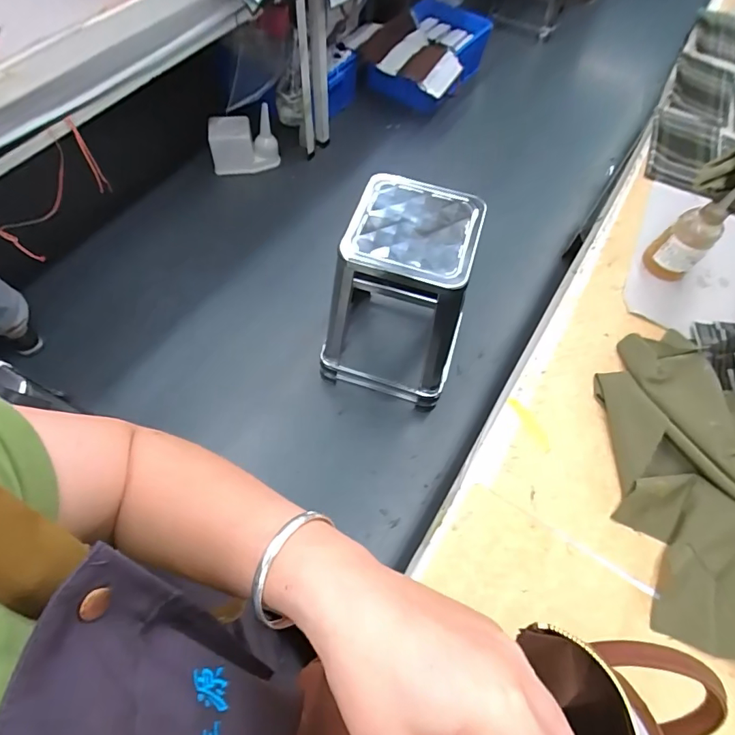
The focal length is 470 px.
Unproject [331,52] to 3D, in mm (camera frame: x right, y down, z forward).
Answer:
(-134, -1175, 1743)

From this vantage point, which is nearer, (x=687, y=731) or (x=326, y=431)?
(x=687, y=731)

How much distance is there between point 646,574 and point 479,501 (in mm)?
196

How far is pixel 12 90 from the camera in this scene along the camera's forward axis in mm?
892

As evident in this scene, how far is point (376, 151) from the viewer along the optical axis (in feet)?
7.02

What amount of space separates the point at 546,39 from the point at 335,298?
80.20 inches

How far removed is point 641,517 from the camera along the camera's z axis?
1.750ft

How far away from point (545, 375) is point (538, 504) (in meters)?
0.17

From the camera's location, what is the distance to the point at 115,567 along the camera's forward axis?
0.612ft

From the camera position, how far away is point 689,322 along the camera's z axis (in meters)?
0.66

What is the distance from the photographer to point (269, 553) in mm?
231

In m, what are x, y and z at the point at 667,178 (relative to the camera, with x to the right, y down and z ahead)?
(0.512, -0.324, 0.799)

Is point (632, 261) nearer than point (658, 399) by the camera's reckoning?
No

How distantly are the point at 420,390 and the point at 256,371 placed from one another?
0.58 metres

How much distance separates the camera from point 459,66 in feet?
6.08

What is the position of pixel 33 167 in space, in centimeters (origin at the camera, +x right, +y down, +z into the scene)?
(-72.8, -43.5, 101.6)

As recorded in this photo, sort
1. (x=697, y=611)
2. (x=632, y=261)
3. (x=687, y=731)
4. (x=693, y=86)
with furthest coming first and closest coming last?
(x=693, y=86) > (x=632, y=261) > (x=697, y=611) > (x=687, y=731)

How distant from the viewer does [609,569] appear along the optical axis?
509mm

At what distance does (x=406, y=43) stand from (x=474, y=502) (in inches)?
80.31

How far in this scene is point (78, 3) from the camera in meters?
0.91

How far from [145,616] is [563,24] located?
9.327 feet

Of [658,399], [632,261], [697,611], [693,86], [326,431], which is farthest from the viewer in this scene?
[326,431]

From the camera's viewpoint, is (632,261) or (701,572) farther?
(632,261)
